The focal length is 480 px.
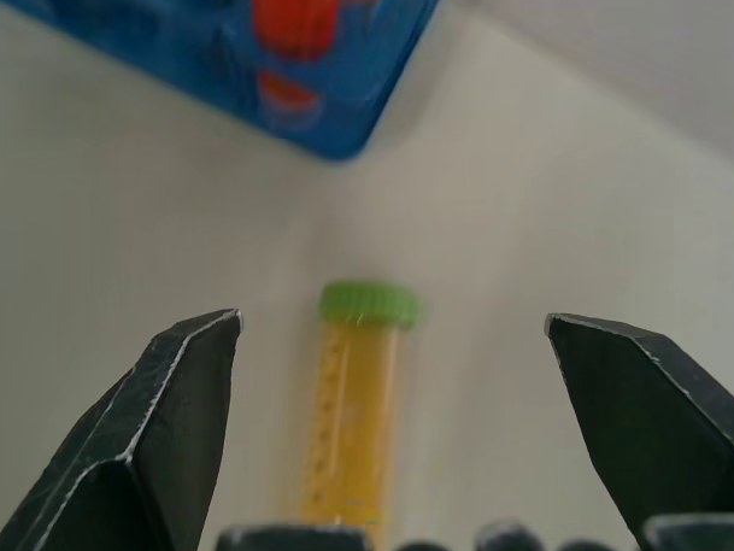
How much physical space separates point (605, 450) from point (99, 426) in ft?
0.260

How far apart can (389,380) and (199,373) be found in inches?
4.02

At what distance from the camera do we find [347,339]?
0.557 ft

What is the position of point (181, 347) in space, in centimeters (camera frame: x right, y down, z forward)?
(-2.9, 1.1, 7.3)

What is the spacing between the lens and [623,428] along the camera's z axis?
3.01 inches

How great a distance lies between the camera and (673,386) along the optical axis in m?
0.066

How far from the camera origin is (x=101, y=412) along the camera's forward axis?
0.061m

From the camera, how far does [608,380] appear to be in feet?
0.266

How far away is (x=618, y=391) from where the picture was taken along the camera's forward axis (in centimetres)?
7.8

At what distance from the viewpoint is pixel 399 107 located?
22.1 cm

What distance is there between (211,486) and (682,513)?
7.0 centimetres

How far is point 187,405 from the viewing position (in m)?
0.069

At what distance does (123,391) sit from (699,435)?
77 mm

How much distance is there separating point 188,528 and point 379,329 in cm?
11.0

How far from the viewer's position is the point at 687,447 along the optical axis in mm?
64

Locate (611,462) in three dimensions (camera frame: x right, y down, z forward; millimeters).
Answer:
(41, 31, 80)

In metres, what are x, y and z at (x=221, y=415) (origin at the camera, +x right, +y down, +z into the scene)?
(-0.026, 0.025, 0.083)
